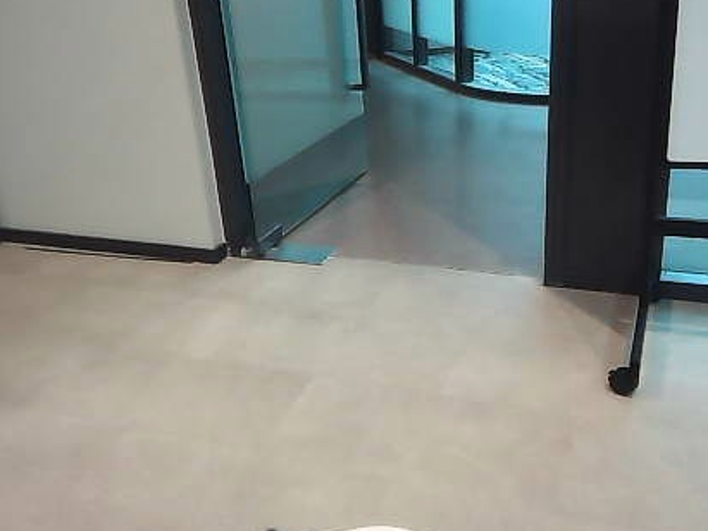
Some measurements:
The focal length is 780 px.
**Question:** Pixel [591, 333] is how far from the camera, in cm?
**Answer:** 202cm

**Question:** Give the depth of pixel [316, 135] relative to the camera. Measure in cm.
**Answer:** 303cm

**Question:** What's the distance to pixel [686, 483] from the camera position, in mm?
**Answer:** 1477mm

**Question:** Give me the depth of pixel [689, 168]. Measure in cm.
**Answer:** 176cm

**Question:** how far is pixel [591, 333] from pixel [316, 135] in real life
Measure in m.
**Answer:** 1.44m

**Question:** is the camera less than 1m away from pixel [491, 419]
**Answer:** no

